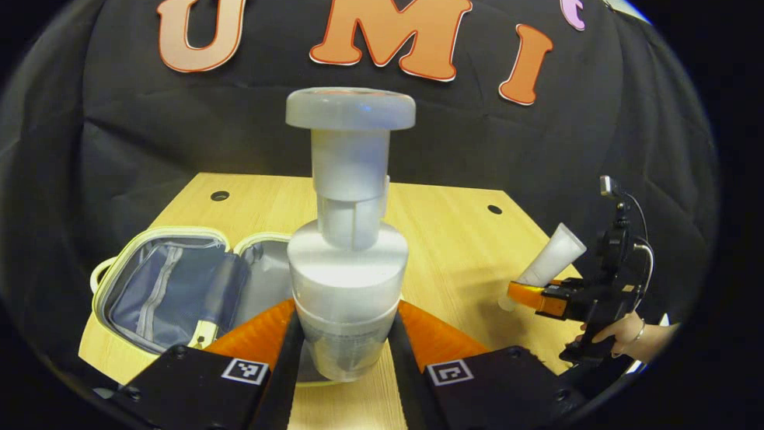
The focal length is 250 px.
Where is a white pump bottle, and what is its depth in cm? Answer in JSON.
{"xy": [349, 250], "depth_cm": 8.9}
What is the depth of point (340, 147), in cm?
7.0
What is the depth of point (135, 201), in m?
0.706
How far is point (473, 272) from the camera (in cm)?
48.5
